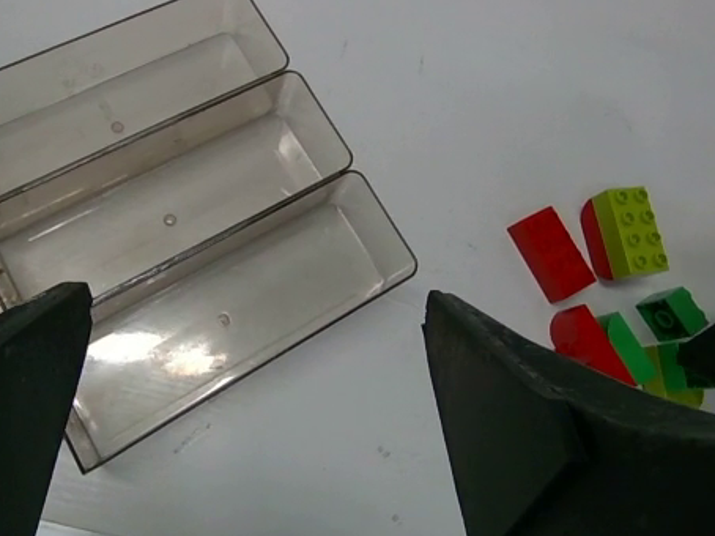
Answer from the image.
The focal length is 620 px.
Question: Robot gripper fingers open to 5.4 centimeters: is the yellow-green lego @ (633, 243) too wide to fit between them?
(A) No (B) Yes
Answer: (A) No

Question: Toward the yellow-green lego @ (633, 243), how far does the small green lego @ (668, 312) need to go in each camera direction: left/right, up/down, forward/back?
(A) right 3.0 centimeters; down 5.0 centimeters; back 0.9 centimeters (B) left 3.0 centimeters; down 5.0 centimeters; back 0.9 centimeters (C) left 3.0 centimeters; up 5.0 centimeters; back 0.9 centimeters (D) right 3.0 centimeters; up 5.0 centimeters; back 0.9 centimeters
Answer: (C) left 3.0 centimeters; up 5.0 centimeters; back 0.9 centimeters

